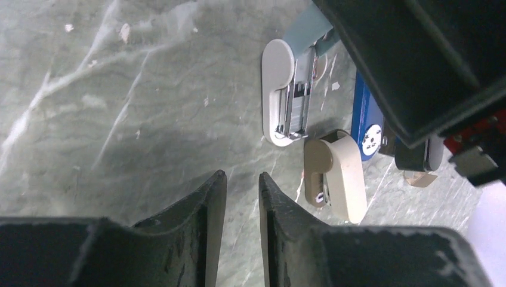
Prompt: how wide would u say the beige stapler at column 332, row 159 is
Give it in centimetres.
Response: About 4.3 centimetres across.

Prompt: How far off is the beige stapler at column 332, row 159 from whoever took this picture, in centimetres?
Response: Depth: 17.5 centimetres.

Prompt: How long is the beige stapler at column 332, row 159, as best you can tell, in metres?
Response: Somewhere around 0.061 metres.

